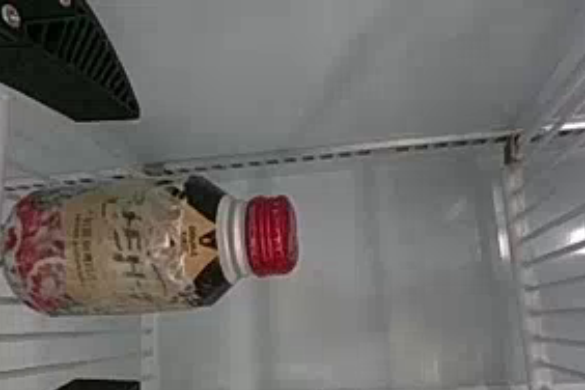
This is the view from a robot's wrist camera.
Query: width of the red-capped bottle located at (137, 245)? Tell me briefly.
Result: Somewhere near 6 centimeters.
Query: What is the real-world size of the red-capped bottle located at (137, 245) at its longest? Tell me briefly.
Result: About 13 centimeters, I think.
